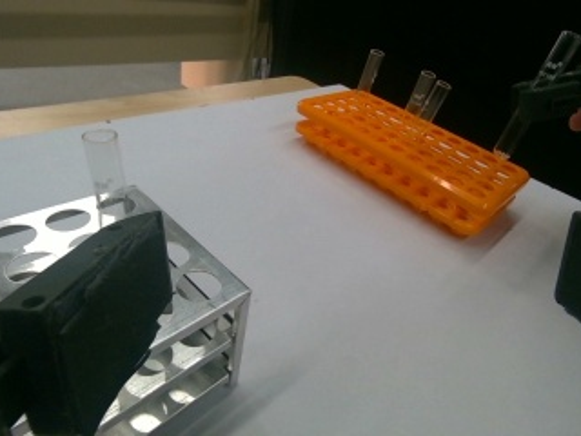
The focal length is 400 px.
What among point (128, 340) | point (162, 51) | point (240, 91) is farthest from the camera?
point (162, 51)

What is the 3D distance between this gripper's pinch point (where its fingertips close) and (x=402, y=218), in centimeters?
28.4

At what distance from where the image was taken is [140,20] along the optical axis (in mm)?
1517

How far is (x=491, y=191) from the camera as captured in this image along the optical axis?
0.352 m

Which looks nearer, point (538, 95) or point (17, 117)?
point (538, 95)

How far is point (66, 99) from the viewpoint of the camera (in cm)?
192.1

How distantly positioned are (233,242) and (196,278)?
0.121 m

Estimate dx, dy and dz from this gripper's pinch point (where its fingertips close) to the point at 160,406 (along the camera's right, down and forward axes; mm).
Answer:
(-78, 85, 75)

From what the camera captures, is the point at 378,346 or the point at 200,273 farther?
the point at 378,346

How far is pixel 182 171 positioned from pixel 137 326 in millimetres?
318

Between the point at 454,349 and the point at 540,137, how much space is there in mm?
885

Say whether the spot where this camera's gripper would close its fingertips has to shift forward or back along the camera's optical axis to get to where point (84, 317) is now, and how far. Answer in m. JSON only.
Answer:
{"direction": "back", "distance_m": 0.047}

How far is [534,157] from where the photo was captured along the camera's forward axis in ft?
3.105

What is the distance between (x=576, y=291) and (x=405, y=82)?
126.4cm

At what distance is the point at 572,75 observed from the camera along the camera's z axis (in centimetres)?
27.8

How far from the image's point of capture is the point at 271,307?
0.267 metres

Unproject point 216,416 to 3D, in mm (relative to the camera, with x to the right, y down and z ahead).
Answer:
(-37, 102, 204)

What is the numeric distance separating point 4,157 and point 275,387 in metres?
0.307

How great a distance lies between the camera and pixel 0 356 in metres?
0.060

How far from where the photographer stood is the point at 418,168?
0.367m

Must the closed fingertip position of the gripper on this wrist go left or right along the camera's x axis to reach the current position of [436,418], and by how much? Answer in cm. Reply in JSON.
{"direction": "right", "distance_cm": 6.5}

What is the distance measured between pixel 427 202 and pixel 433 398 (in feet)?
0.636

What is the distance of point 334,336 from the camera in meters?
0.255

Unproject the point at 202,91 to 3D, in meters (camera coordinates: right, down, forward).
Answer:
(-0.130, -0.188, 0.599)

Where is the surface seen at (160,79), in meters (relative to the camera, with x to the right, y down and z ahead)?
(-0.730, -0.789, 2.297)

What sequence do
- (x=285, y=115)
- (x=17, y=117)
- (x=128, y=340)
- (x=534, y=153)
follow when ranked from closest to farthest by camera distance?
(x=128, y=340), (x=17, y=117), (x=285, y=115), (x=534, y=153)

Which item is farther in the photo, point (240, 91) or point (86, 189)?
point (240, 91)
